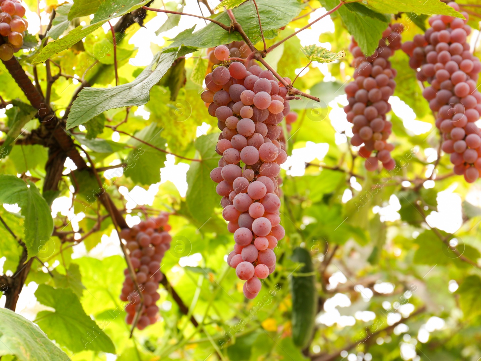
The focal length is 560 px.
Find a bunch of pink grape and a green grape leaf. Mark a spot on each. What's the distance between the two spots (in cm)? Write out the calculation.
Bunch of pink grape: at (249, 161), depth ≈ 47.1 cm
Green grape leaf: at (119, 93), depth ≈ 49.9 cm
Gap in the image plane ≈ 13.2 cm
Depth gap = 49.9 - 47.1 = 2.8 cm
Distance = √(gap in the image plane² + depth gap²) = √(13.2² + 2.8²) = 13.5 cm
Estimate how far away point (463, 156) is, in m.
0.675
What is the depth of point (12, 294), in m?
0.625
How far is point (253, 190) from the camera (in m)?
0.460
